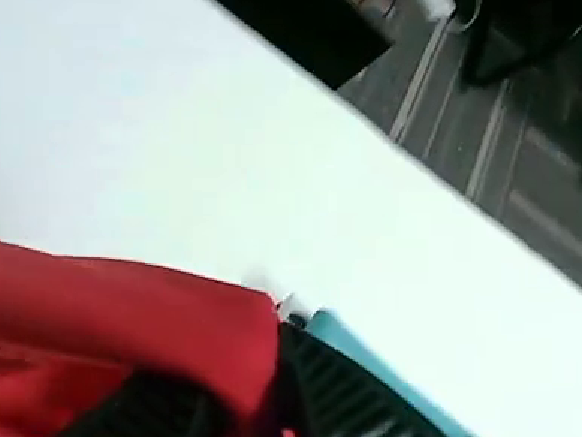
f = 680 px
The distance between the camera and the surface at (59, 177) comes out to 0.37 m.
The distance between the camera and the surface at (193, 93) comes out to 0.43 m.
Weighing the surface at (412, 431) against the surface at (518, 421) for camera distance, the nearer is the surface at (412, 431).
